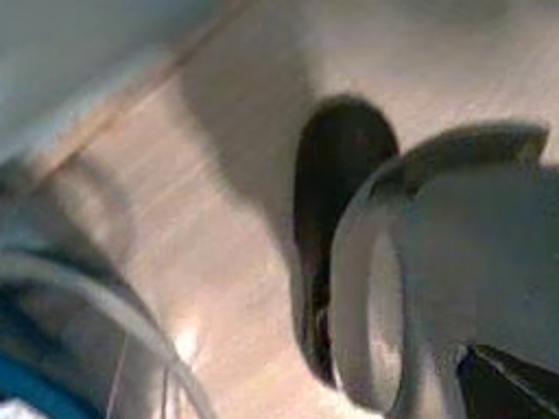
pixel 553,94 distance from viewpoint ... 23.9in.
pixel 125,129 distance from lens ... 23.3in.
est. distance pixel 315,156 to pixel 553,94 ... 6.2in.
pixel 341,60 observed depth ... 23.4in.
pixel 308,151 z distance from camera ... 23.2in.
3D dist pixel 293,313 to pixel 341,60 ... 6.8in.
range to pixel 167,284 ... 24.2in.
